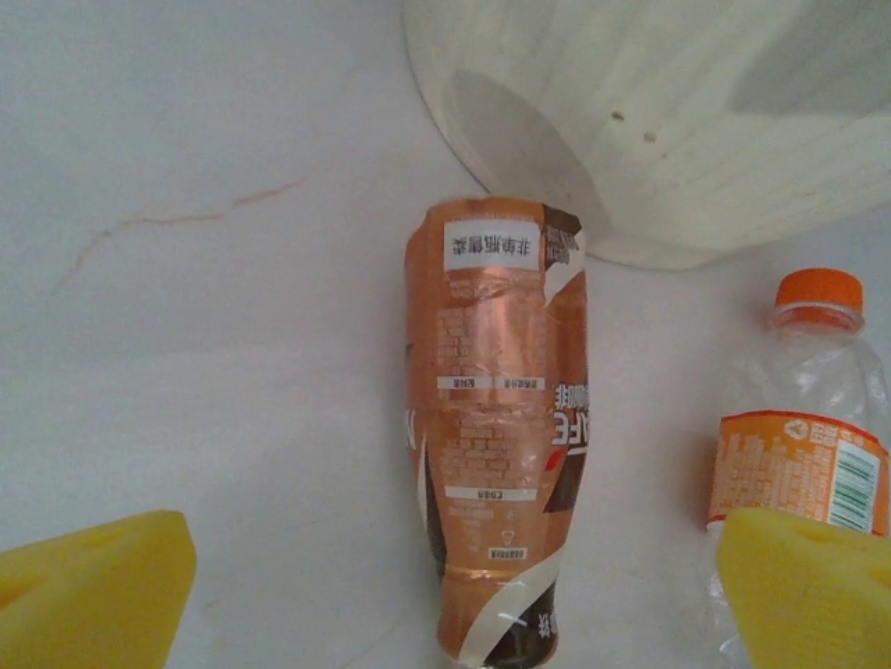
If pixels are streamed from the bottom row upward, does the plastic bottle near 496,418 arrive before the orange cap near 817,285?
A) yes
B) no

A

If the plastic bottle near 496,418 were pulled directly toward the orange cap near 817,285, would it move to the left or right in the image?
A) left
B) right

B

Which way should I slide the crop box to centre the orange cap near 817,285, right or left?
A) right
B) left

A

